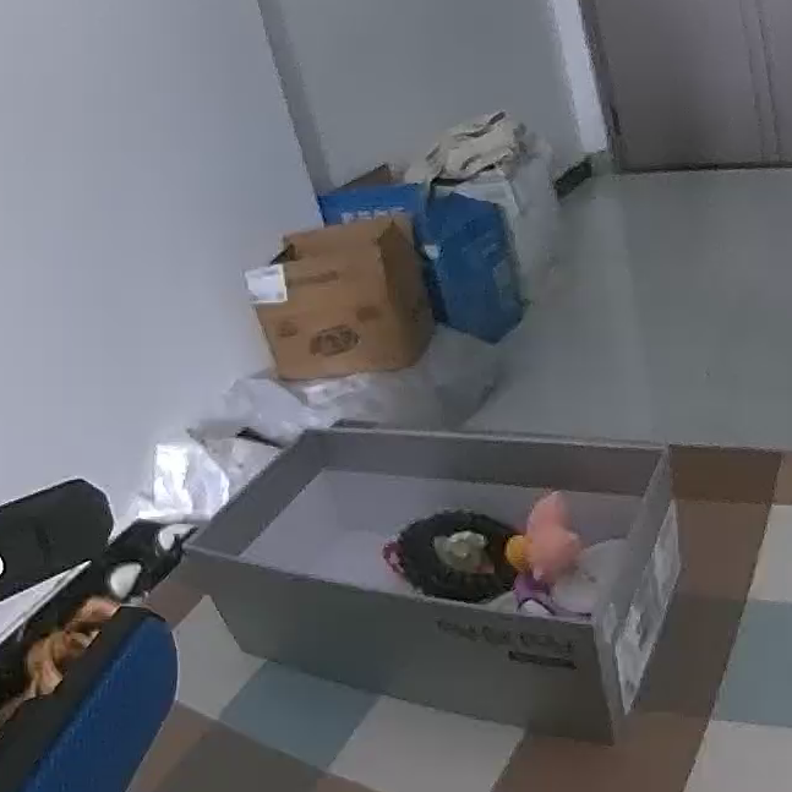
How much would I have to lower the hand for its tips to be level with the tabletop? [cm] 13 centimetres.
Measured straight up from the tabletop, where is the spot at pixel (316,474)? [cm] 4 centimetres.
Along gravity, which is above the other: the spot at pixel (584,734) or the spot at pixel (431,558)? The spot at pixel (431,558).
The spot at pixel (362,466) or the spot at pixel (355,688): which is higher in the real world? The spot at pixel (362,466).
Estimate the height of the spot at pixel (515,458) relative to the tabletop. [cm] 5 centimetres.
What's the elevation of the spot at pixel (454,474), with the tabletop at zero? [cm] 4 centimetres.
